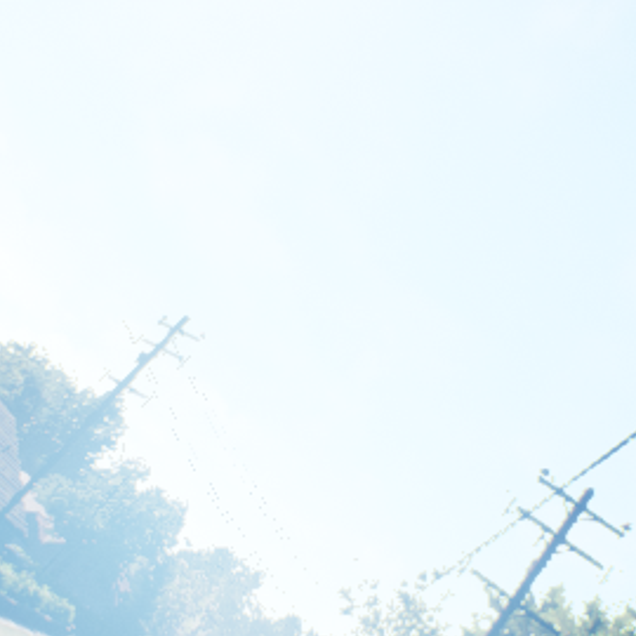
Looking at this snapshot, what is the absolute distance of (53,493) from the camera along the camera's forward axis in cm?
6162

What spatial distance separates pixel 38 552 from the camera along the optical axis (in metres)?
69.4

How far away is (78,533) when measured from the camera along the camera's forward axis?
61.3 metres

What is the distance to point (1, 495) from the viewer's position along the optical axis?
3342cm

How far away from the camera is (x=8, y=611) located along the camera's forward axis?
32.4m

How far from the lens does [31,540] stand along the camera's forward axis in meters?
68.9
